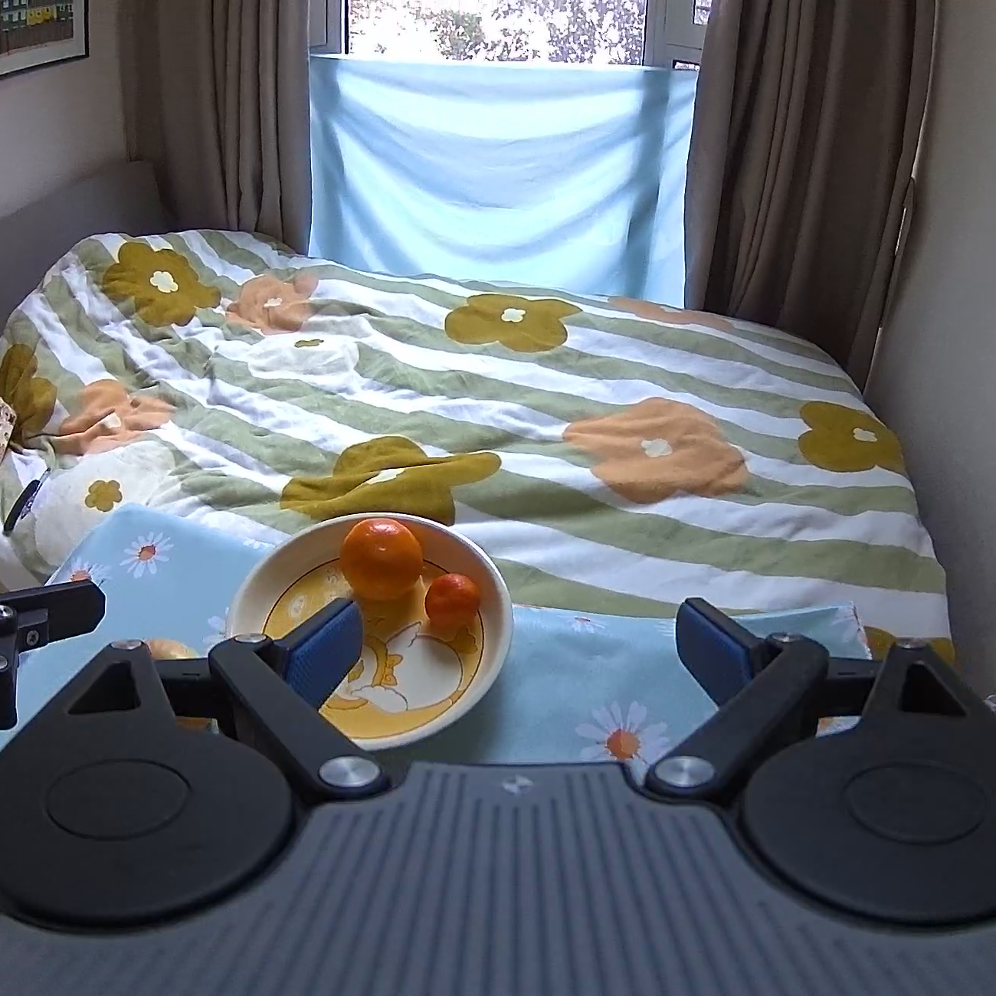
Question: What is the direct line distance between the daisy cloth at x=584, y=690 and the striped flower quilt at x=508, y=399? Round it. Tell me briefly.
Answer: Close to 66cm.

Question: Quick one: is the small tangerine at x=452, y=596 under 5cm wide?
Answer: Yes.

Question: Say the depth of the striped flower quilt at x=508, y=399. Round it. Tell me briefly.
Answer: Close to 97cm.

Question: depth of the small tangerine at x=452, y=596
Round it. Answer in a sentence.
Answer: Its depth is about 38cm.

